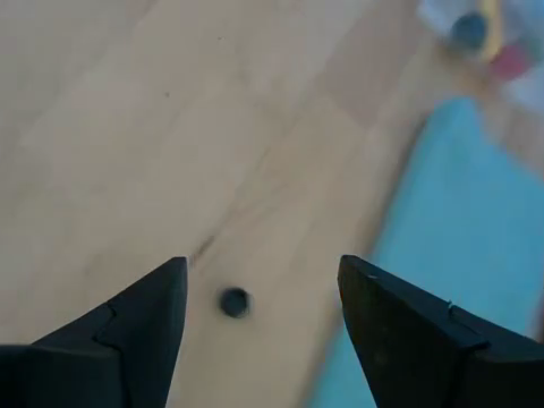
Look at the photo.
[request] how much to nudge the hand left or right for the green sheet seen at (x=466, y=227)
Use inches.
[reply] Right 6 inches.
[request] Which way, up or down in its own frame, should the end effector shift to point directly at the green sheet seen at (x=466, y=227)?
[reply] Down.
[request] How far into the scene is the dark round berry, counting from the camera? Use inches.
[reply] 8 inches.
